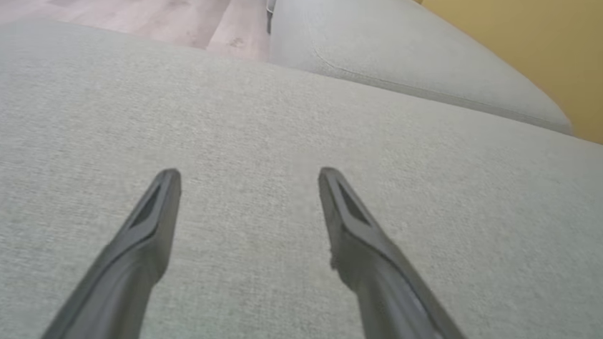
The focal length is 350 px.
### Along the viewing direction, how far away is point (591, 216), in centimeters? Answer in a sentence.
Point (591, 216) sits 32.0 cm from the camera.

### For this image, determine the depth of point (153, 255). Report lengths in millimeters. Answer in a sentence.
The range from the camera to point (153, 255) is 75 mm.

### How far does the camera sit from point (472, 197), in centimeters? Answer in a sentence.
In camera coordinates, point (472, 197) has a depth of 28.7 cm.

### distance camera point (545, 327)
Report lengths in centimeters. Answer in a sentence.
Point (545, 327) appears at a camera distance of 21.4 cm.

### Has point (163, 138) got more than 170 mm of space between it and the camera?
Yep.

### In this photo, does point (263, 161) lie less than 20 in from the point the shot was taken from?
Yep.

